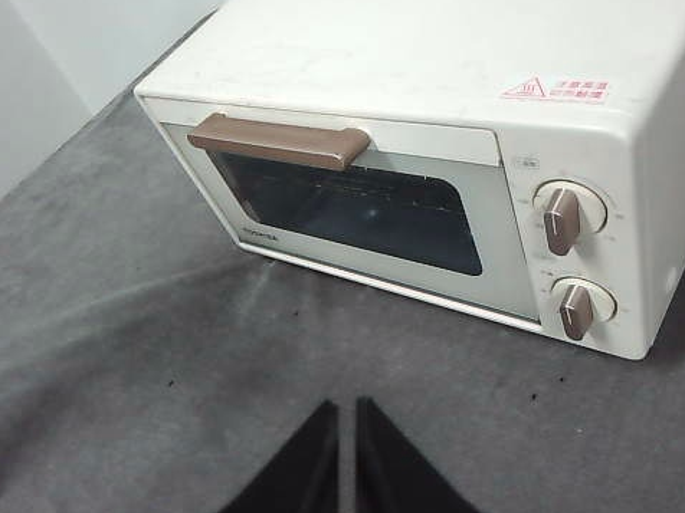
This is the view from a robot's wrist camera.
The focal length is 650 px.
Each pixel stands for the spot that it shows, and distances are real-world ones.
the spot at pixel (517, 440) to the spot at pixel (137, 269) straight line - 17.0 inches
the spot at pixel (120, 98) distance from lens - 38.8 inches
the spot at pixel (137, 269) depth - 26.7 inches
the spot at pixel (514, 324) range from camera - 17.4 inches
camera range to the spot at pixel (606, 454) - 15.3 inches
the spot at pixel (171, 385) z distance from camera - 21.7 inches
